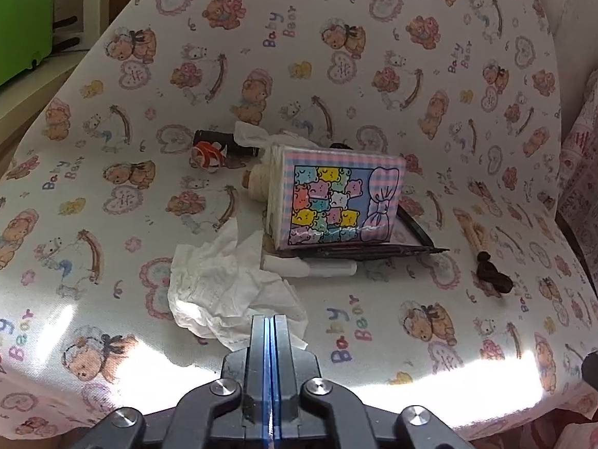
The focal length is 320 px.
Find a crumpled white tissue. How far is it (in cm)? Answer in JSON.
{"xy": [225, 284], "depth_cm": 14.2}
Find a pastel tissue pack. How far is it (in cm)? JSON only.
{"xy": [339, 201], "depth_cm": 16.1}
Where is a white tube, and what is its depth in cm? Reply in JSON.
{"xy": [307, 267], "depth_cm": 16.1}
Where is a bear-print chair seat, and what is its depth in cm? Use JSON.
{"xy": [86, 206], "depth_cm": 17.6}
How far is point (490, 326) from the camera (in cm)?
16.3
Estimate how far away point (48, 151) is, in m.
0.204
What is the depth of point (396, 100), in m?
0.243
